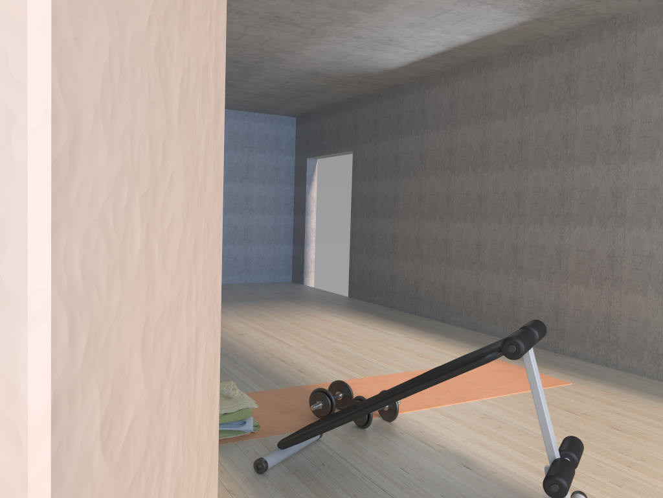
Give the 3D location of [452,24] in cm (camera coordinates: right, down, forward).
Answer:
(102, -187, 481)

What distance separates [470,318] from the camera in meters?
5.98

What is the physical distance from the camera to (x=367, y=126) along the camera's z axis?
770 cm

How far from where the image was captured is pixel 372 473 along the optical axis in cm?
258

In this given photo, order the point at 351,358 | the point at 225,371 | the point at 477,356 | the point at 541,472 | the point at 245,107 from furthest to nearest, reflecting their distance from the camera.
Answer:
the point at 245,107 > the point at 351,358 > the point at 225,371 > the point at 541,472 > the point at 477,356

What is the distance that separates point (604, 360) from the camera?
463 centimetres

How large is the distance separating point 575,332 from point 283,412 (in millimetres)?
2817

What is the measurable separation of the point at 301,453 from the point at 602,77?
12.5ft

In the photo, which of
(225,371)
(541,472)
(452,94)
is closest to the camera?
(541,472)

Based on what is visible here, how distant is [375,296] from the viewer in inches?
297

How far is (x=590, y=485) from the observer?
252 centimetres

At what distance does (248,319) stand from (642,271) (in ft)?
12.5

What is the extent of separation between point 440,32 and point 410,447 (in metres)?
3.62

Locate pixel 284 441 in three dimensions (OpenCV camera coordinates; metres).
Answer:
(-0.21, 0.85, 2.55)

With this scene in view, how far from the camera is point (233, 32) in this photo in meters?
5.19

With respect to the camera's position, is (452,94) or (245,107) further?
(245,107)

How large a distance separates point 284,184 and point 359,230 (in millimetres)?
2251

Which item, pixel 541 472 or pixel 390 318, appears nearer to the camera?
pixel 541 472

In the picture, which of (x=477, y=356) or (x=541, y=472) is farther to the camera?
(x=541, y=472)

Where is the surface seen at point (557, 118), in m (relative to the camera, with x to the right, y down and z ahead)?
(1.97, -1.14, 5.02)

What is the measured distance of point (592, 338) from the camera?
472 cm

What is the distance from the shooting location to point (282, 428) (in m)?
3.07

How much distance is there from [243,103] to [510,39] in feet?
14.7
